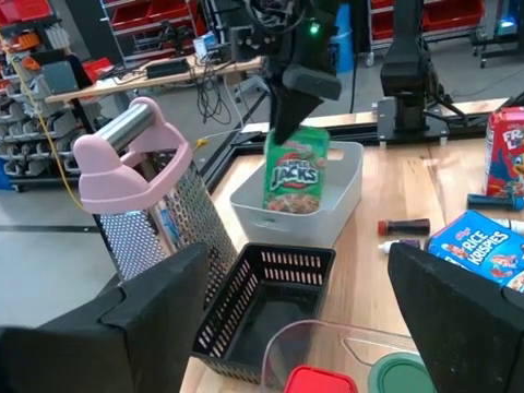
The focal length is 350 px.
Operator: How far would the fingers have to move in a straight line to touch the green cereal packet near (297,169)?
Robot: Approximately 13.4 in.
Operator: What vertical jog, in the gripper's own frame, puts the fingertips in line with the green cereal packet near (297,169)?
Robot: 2.4 in down.
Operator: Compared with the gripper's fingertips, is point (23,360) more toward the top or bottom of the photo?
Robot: Bottom.
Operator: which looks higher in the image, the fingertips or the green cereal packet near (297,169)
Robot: The green cereal packet near (297,169).
